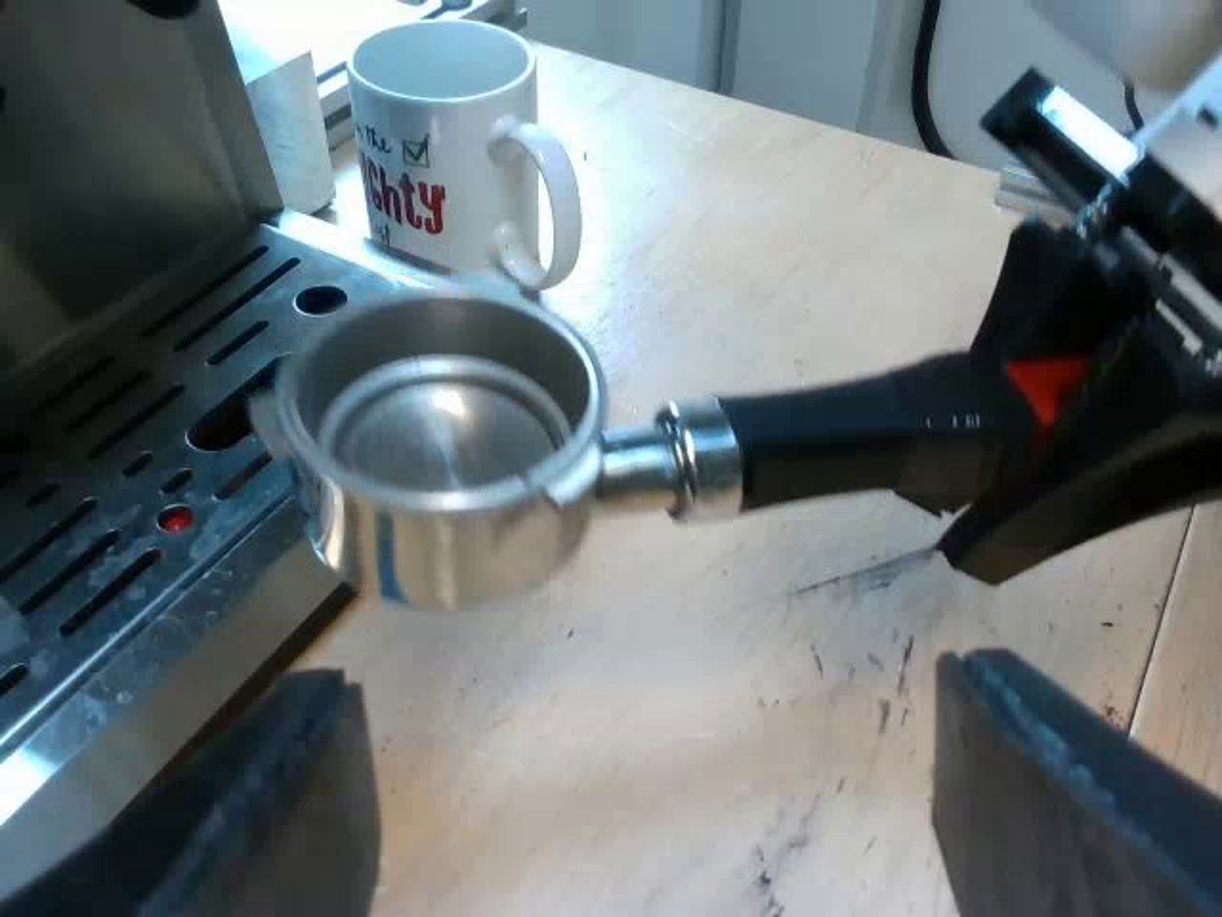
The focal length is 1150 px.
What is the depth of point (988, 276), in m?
0.565
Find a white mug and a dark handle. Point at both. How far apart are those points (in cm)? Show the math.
White mug: pixel (451, 142), depth ~ 48.5 cm
Dark handle: pixel (930, 430), depth ~ 25.5 cm
Offset across the image ~ 19.2 cm
Depth offset = 48.5 - 25.5 = 23.0 cm
Straight-line distance = sqrt(offset across the image**2 + depth offset**2) = sqrt(19.2**2 + 23.0**2) = 30.0 cm
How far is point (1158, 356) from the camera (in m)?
0.242
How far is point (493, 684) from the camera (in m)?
0.381
